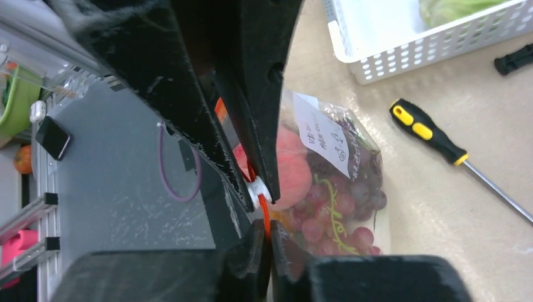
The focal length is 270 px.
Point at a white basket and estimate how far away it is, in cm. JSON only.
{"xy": [389, 21], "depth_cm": 39.0}
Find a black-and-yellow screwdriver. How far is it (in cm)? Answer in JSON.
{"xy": [412, 119], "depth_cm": 32.0}
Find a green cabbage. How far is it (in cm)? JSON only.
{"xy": [441, 12], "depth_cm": 29.7}
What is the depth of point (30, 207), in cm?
64.8
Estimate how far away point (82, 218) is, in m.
0.591
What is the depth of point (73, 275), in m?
0.032
